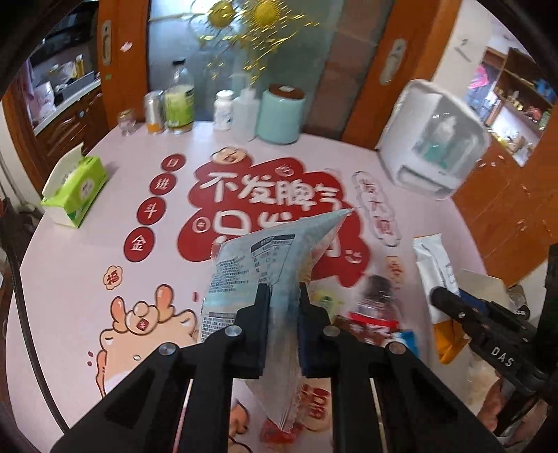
How far is the surface at (x=117, y=245) from me, looking through this camera (inches)?
10.5 inches
How far is the surface at (x=219, y=173) from me, looking through this camera (inches)?
15.5 inches
How far is the surface at (x=413, y=167) from me, looking through this camera (inches)?
17.0 inches
How far is the surface at (x=435, y=169) from me, looking through this camera (inches)?
16.3 inches
How far is the surface at (x=207, y=214) from me, looking through this camera (inches)?
13.1 inches
